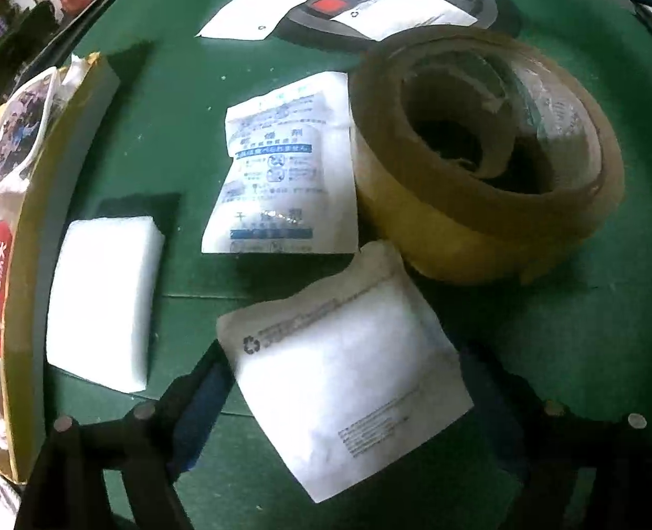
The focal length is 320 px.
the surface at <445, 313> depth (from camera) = 11.9 centimeters
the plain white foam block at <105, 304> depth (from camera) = 11.4 centimeters
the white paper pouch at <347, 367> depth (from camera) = 11.1 centimeters
